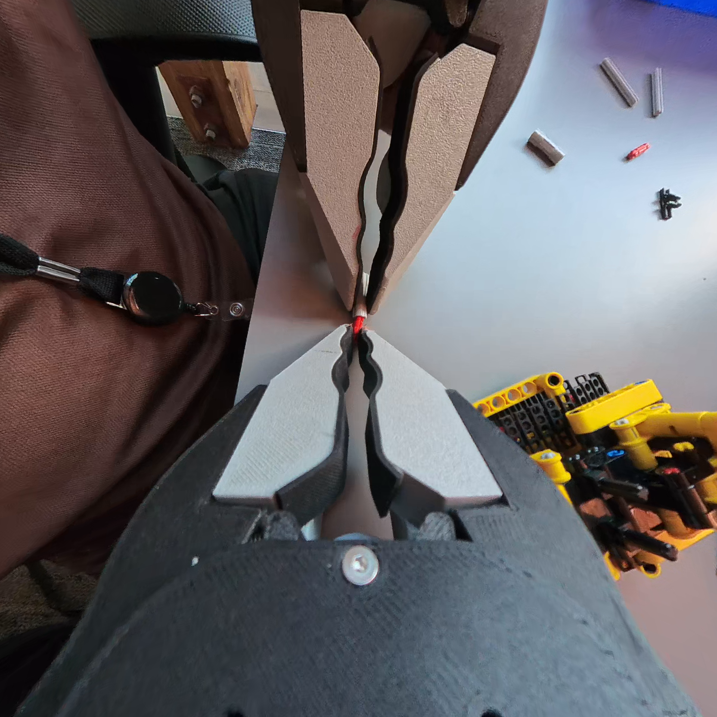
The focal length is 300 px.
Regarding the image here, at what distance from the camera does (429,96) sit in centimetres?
10.2

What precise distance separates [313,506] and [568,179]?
23.6 cm

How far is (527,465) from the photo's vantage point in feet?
0.234

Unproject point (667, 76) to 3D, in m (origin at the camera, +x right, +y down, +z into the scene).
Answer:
(0.221, -0.202, 0.215)

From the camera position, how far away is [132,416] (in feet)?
0.571

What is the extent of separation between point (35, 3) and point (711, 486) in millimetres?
328

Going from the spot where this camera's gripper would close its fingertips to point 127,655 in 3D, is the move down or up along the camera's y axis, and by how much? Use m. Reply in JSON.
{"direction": "down", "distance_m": 0.054}

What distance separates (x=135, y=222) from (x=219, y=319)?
2.76 inches

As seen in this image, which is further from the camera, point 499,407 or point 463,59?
point 499,407

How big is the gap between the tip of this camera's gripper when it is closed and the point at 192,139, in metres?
1.254

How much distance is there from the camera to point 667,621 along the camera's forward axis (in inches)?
5.41

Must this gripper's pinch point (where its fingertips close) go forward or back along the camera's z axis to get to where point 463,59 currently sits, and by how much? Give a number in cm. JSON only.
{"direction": "back", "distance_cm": 5.4}

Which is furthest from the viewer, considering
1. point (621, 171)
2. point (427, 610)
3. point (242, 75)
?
point (242, 75)

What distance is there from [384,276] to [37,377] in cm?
16.6

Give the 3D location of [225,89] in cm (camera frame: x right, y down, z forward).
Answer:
(-37.2, -75.4, 84.2)

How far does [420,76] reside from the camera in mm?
99

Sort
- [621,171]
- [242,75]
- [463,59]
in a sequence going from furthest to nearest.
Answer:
1. [242,75]
2. [621,171]
3. [463,59]

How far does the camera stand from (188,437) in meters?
0.211

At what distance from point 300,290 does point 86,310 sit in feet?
0.353

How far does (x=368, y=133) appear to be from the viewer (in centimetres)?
10.6

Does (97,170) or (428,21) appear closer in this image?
(428,21)

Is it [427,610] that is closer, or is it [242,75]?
[427,610]

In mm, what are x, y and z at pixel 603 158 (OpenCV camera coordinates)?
(158, -130, 195)

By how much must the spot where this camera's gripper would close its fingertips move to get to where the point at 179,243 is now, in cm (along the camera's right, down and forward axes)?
(-11.6, -6.0, 4.2)

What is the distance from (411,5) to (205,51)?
0.272 m

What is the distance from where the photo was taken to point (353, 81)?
0.097 metres

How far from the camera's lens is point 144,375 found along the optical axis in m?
0.175
